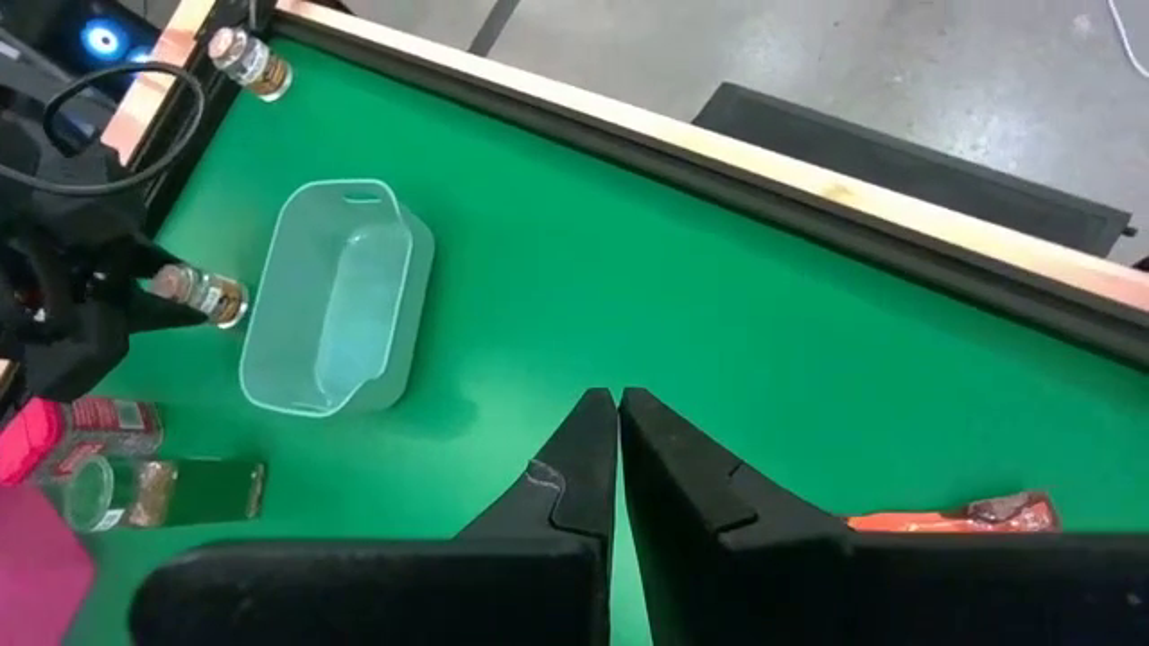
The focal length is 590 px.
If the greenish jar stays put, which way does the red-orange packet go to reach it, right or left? left
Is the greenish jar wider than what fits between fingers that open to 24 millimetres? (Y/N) Y
